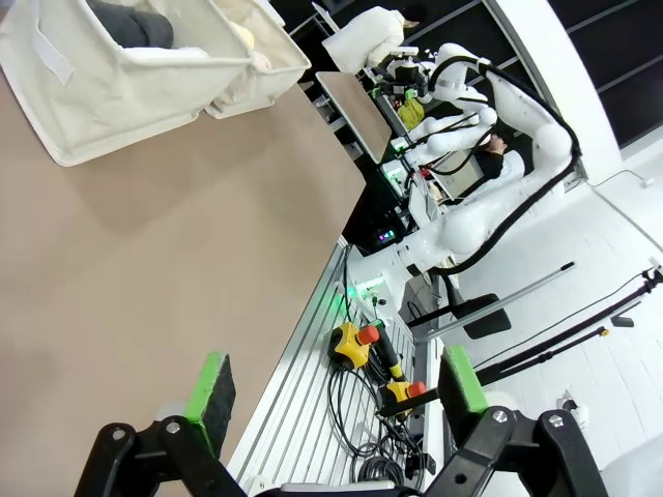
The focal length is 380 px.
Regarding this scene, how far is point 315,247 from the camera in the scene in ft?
2.148

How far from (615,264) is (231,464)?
3.020 m

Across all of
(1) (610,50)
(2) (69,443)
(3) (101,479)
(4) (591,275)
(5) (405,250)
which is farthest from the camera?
(1) (610,50)

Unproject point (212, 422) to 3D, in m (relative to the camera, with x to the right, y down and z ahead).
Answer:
(-0.038, 0.054, 0.108)

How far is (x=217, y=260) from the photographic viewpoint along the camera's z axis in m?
0.432

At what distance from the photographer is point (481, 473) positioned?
7.4cm

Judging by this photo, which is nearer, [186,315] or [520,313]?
[186,315]

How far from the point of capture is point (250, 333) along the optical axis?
42.2 centimetres

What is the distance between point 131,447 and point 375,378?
875 mm

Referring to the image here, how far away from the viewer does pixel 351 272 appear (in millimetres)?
1057

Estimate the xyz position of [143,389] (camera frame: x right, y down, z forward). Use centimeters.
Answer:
(-15.8, 11.4, 27.6)

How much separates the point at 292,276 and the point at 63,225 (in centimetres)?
33.9

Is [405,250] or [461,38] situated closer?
[405,250]

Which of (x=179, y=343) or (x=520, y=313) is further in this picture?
(x=520, y=313)

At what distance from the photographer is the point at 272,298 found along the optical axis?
490 mm

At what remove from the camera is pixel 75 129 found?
28.1 centimetres

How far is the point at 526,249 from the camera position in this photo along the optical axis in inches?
127.42

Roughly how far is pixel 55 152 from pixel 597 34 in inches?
180.23

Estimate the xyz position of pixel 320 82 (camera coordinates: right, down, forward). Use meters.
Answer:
(-0.052, -0.879, 1.777)

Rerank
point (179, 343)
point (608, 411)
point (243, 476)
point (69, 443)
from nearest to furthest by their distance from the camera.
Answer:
1. point (69, 443)
2. point (179, 343)
3. point (243, 476)
4. point (608, 411)

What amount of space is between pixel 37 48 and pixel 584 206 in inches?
157.49

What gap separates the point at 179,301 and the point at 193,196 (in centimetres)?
15.2

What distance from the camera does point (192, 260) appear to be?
1.308 feet
